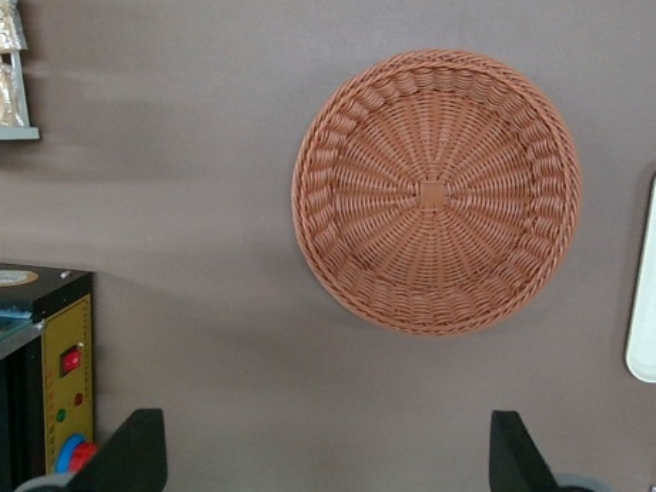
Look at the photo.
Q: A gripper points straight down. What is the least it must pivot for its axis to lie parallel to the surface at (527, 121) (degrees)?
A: 31 degrees
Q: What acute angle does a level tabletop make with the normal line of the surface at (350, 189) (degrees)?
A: 88 degrees
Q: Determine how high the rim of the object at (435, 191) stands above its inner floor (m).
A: 0.04 m
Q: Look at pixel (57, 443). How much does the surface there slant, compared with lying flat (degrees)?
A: 89 degrees
